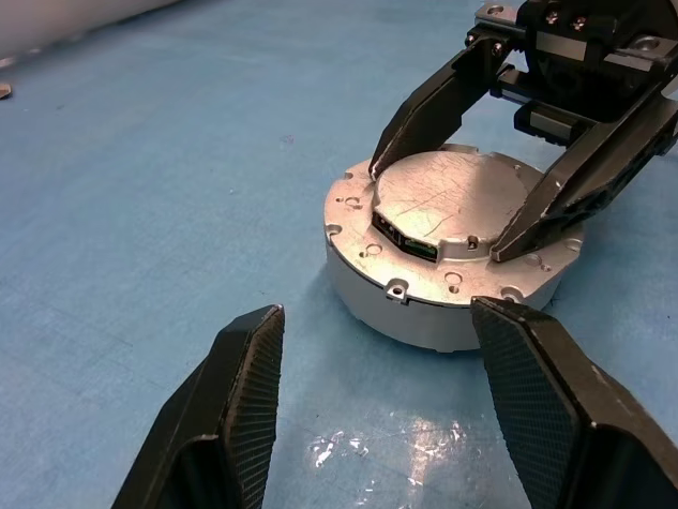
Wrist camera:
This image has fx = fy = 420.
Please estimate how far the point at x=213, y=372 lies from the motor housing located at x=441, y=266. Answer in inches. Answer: 3.4 in
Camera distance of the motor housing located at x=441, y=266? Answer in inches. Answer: 5.4 in
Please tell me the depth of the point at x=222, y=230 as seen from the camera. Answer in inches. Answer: 8.5 in
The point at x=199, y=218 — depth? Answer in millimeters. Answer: 225 mm
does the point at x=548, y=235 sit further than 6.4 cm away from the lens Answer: Yes
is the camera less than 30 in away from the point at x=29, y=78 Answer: Yes
